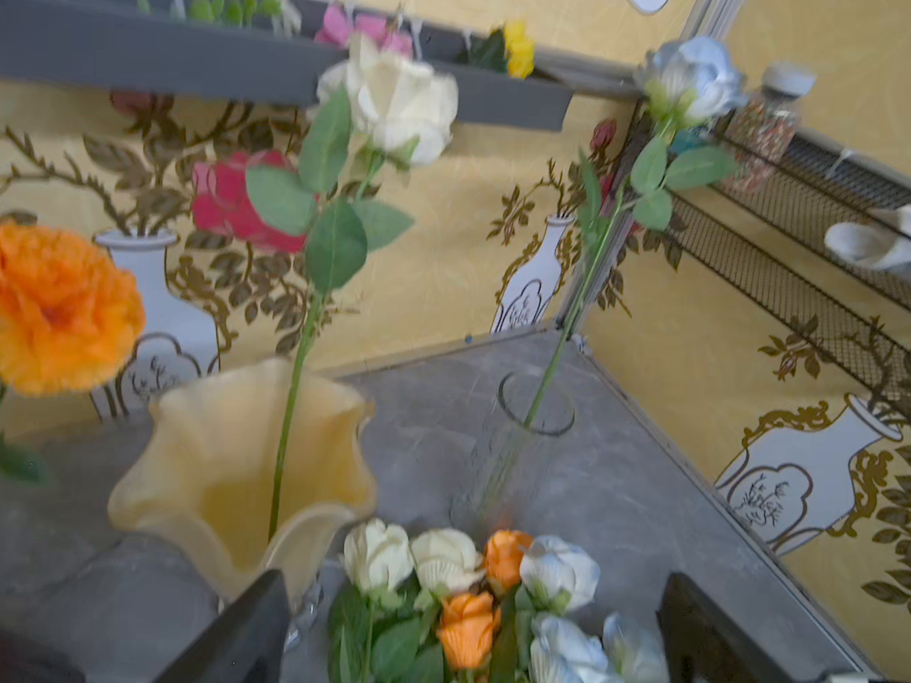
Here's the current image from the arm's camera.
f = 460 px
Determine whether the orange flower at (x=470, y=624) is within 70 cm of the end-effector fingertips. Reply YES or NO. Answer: YES
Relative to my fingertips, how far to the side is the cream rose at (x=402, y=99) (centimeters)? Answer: 3.7 cm to the left, approximately.
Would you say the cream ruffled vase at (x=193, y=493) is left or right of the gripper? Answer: Should be left.
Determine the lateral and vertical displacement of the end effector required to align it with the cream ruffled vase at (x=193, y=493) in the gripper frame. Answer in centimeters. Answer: Shift 17.4 cm to the left and 12.6 cm down.
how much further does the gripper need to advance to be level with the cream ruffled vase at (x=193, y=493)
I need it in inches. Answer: That'd be 6.1 in.
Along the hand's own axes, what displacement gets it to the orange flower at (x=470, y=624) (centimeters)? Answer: Measured from the fingertips in the gripper frame, the orange flower at (x=470, y=624) lies 0.3 cm to the right, 29.9 cm down and 18.6 cm forward.
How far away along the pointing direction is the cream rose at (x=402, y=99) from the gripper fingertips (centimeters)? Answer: I'd say 23.0 cm.
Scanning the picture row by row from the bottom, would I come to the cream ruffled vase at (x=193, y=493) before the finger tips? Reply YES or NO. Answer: NO.
